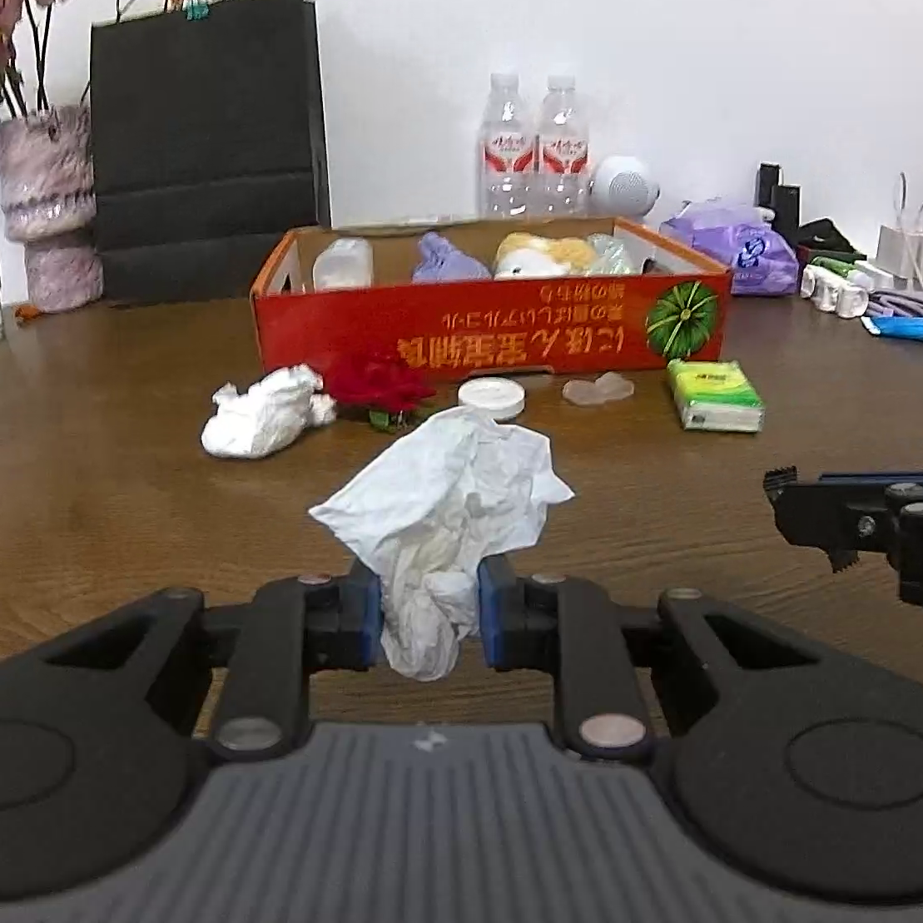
Which is nearest the camera out of the dark red rose and the purple cloth pouch located at (x=443, y=263)?
Answer: the dark red rose
how far is the purple drawstring pouch located at (x=729, y=233) from the dark red rose located at (x=383, y=384) in real life
Measure in cm. A rough figure will do.
Answer: 46 centimetres
Find the depth of the purple drawstring pouch located at (x=729, y=233). Measure in cm. A rough figure will do.
Answer: 60 centimetres
Teleop here, how wide is the white tissue located at (x=258, y=421) so I can set the jaws? Measure in cm. A rough figure will do.
Answer: 4 centimetres
Which one's nearer, the white tissue located at (x=258, y=421) or the red box?
Answer: the white tissue
